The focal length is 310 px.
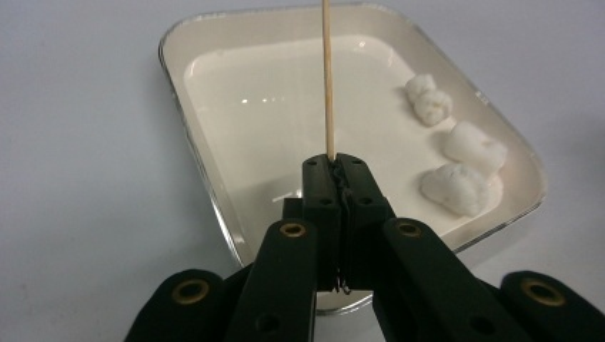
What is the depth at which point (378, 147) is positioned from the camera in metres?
0.155

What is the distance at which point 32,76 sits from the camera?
0.456 ft

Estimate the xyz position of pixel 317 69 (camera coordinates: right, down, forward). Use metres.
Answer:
(0.008, -0.059, 0.178)

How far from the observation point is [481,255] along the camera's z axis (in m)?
0.135

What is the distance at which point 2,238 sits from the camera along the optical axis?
4.04 inches

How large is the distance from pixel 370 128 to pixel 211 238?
0.095 m

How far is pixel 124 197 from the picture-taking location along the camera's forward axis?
4.65 inches

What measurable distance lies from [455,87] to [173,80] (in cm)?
14.8

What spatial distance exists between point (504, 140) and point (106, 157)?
0.186 metres

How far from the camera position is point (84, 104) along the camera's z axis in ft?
0.448

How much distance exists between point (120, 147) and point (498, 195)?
0.579ft

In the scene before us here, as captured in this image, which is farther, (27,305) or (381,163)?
(381,163)

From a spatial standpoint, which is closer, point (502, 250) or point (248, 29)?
point (502, 250)

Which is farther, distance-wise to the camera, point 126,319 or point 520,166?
point 520,166

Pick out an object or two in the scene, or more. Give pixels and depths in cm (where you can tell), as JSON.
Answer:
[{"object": "marshmallow", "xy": [457, 188], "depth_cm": 13.6}, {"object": "thin wooden skewer", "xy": [328, 79]}, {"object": "white tray", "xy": [187, 113], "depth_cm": 12.7}]

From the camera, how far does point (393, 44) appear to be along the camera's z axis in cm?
20.0

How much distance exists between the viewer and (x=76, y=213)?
112 millimetres

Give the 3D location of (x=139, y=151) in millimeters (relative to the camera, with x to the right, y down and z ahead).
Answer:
(-69, -8, 130)
